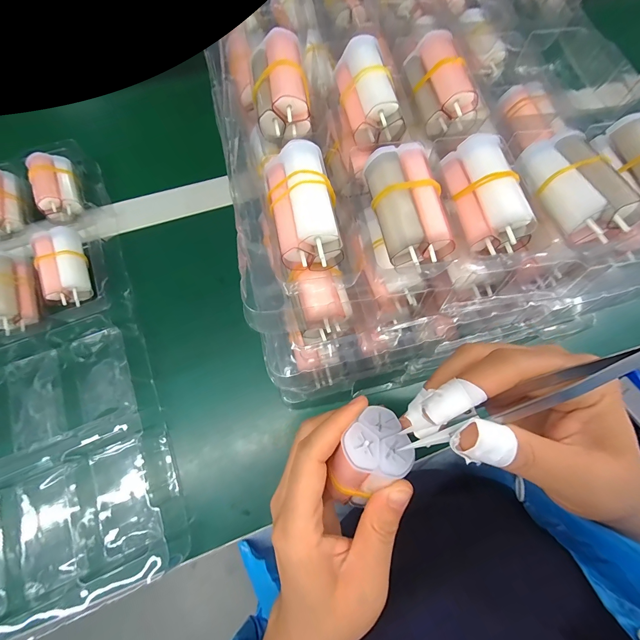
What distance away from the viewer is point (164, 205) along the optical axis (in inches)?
13.12

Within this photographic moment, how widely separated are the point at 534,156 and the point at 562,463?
0.170 metres

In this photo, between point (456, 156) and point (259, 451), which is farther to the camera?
point (259, 451)

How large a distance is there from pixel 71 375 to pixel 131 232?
145 millimetres

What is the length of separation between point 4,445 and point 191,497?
148 mm

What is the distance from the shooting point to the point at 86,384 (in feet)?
0.836

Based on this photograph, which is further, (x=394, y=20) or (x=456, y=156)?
(x=394, y=20)

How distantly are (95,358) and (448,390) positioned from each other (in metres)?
0.279

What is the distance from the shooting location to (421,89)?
0.210 metres

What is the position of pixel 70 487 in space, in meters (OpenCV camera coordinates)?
(-0.185, 0.124, 0.226)

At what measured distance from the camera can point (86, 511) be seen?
0.223 meters

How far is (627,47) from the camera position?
0.852 meters

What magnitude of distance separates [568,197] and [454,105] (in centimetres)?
9.2

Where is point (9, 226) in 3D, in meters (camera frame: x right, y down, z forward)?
(-0.288, -0.086, 0.283)

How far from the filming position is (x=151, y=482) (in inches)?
9.08

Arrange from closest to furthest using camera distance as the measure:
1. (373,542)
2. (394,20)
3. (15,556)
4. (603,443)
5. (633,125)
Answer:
(603,443), (373,542), (633,125), (15,556), (394,20)

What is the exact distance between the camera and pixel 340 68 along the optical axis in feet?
0.691

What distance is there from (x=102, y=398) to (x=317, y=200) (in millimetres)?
235

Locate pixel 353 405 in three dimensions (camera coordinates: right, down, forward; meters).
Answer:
(0.019, 0.048, 0.170)

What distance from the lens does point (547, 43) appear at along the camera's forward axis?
0.839ft

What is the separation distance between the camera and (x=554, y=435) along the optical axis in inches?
5.63

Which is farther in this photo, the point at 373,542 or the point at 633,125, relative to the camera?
the point at 633,125

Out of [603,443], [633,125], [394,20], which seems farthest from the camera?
[394,20]
